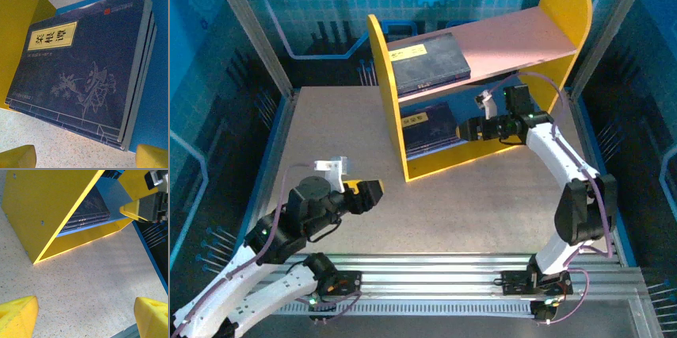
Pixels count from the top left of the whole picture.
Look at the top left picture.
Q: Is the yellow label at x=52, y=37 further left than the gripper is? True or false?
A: true
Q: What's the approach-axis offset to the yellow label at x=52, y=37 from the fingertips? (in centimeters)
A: 13.8
